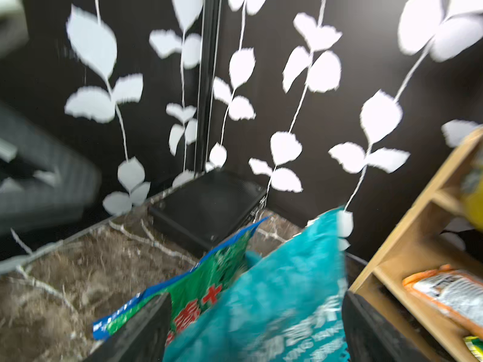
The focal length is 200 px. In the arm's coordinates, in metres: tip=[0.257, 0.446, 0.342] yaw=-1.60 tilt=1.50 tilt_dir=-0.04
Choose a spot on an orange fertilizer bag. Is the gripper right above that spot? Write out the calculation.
Orange fertilizer bag: at (473, 307)
Where the gripper would land: below the image
Gap right in the image: about 0.304 m
Gap up in the image: about 0.094 m
Image right, in the arm's axes = (cos(yaw), sin(yaw)) = (cos(-1.60), sin(-1.60)) = (-0.029, -1.000)
Image up, in the arm's axes = (-sin(yaw), cos(yaw)) = (1.000, -0.029)
Move = gap right * image right + gap up * image up = 0.304 * (-0.029, -1.000) + 0.094 * (1.000, -0.029) = (0.085, -0.307) m
New position = tip + move = (0.257, 0.446) + (0.085, -0.307) = (0.342, 0.139) m
Distance to move = sqrt(0.085^2 + (-0.307)^2) = 0.319 m
Lined up (within 0.02 m)? 0.319 >= 0.02, so no
